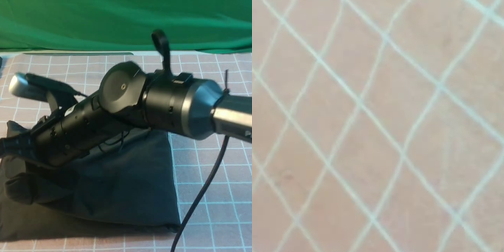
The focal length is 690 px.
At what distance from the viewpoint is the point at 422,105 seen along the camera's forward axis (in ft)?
1.087

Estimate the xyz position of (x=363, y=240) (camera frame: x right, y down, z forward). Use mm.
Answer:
(-7, 57, 349)

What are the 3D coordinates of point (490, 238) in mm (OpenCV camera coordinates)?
(47, 48, 288)

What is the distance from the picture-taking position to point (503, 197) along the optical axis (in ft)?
0.939

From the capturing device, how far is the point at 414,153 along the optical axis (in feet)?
1.083

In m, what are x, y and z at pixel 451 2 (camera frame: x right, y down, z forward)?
(0.035, -0.059, 0.327)

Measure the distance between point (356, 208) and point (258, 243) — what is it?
0.090 meters

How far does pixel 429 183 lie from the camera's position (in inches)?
12.59

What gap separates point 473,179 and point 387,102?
72 mm

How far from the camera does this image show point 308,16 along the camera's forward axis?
41.4cm

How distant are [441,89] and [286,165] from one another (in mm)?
126

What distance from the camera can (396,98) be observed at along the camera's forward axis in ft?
1.133

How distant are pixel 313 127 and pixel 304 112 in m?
0.014

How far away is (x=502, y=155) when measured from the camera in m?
0.290

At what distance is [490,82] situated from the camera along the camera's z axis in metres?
0.301

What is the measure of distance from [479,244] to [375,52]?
0.123m

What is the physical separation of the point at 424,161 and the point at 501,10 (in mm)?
79

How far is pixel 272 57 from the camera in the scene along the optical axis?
1.439ft
